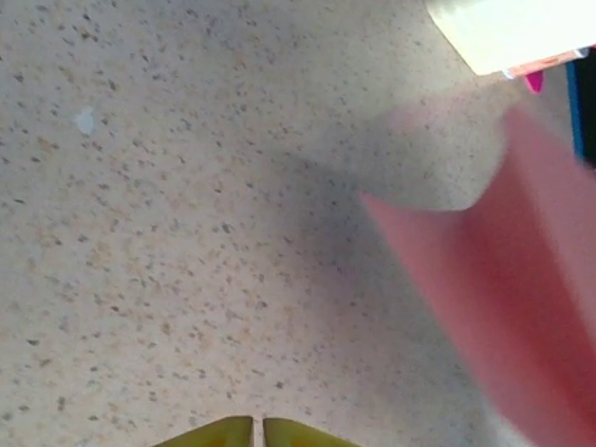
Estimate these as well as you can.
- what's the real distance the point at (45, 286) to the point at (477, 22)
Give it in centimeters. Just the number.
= 37.4
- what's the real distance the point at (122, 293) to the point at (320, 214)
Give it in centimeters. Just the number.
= 12.5
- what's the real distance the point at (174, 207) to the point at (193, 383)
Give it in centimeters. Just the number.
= 6.8
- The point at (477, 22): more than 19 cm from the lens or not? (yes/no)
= Yes
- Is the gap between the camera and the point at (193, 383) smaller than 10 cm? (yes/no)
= No
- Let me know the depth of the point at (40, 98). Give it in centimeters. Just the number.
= 17.9
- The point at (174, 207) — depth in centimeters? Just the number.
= 21.6
